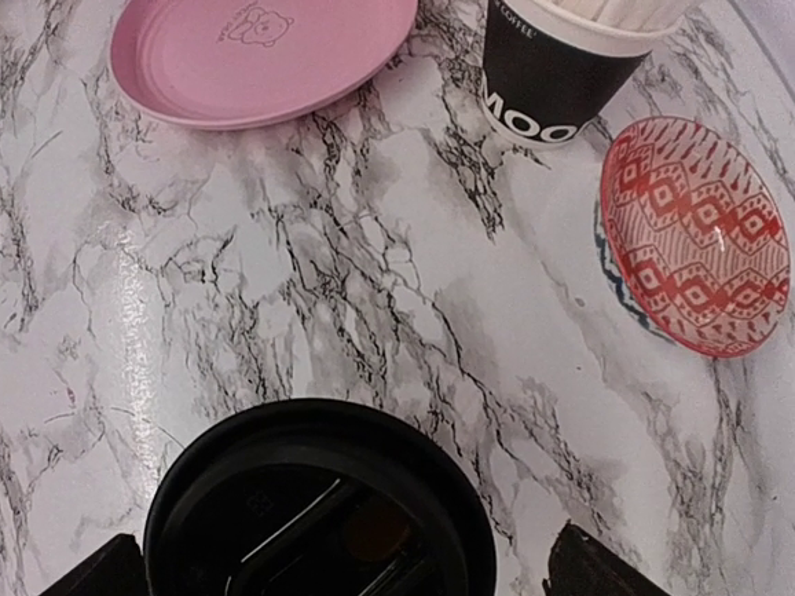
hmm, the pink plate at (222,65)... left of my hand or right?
left

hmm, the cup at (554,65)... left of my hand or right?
right

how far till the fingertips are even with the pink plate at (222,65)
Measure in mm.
244 mm

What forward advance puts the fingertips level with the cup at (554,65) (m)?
0.133 m

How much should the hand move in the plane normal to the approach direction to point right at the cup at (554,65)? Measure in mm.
right 88 mm, up 114 mm

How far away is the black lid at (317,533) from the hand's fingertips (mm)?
10 mm

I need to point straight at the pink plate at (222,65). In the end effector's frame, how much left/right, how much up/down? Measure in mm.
left 76 mm, up 121 mm

